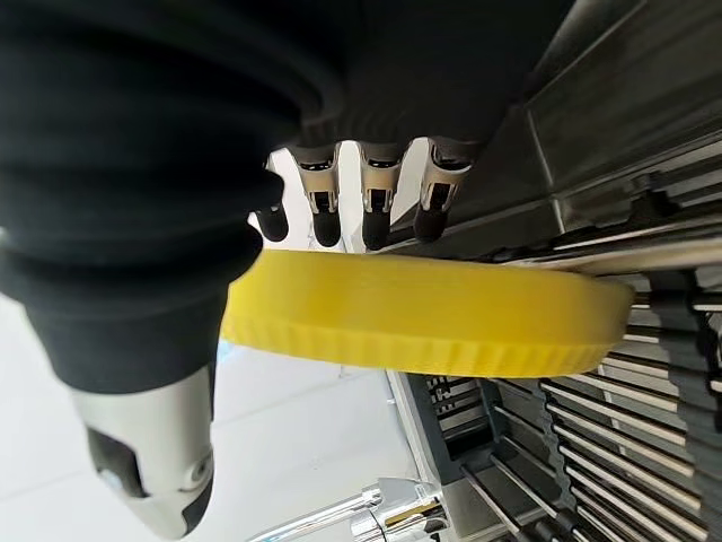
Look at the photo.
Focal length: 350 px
Point x=698, y=491 or point x=494, y=452: which one is nearer the camera?
Point x=698, y=491.
How far away from the viewer does point x=546, y=489 sit?
Roughly 285 mm.
Estimate the distance from the camera to point x=612, y=326.
Roughly 145 mm.
Point x=577, y=330 is less than 240 mm from camera, true? Yes or no?
Yes.
Please tell me the depth of point x=305, y=461 as seen from the camera.
Roughly 568 mm.
What's the depth of point x=131, y=17 in this frame?
Roughly 36 mm.
Length of the straight line joining point x=546, y=489 and point x=698, y=491?
Roughly 141 mm.
